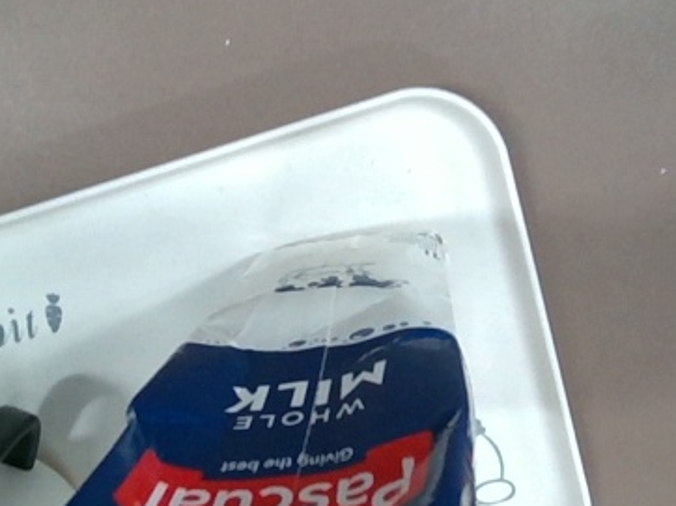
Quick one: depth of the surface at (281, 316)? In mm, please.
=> Roughly 193 mm.
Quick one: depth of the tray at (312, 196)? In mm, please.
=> Roughly 279 mm.
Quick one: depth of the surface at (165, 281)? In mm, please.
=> Roughly 291 mm.
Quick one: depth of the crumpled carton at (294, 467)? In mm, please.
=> Roughly 127 mm.
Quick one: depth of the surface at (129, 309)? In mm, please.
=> Roughly 294 mm.
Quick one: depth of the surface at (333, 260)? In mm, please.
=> Roughly 264 mm.
